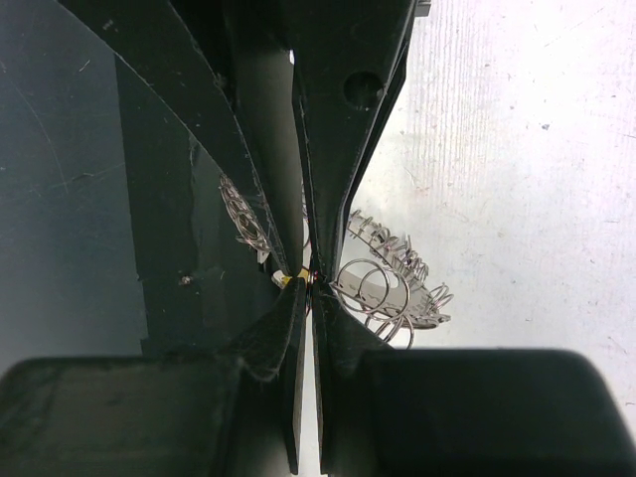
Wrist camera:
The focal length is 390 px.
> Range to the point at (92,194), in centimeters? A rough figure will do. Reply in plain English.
The z-distance from the camera to the point at (92,194) is 40 cm.
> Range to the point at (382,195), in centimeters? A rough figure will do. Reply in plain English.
The z-distance from the camera to the point at (382,195) is 35 cm.
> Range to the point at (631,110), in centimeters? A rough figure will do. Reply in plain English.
The z-distance from the camera to the point at (631,110) is 30 cm.
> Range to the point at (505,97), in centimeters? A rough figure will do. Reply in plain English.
The z-distance from the camera to the point at (505,97) is 31 cm.
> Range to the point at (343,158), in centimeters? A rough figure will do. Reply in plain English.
The z-distance from the camera to the point at (343,158) is 9 cm.
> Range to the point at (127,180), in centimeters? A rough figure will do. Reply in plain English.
The z-distance from the camera to the point at (127,180) is 39 cm.
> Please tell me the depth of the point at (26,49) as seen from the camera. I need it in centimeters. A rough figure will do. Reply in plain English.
The z-distance from the camera to the point at (26,49) is 38 cm.
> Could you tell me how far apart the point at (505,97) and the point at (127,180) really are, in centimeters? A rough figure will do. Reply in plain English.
The distance from the point at (505,97) to the point at (127,180) is 35 cm.
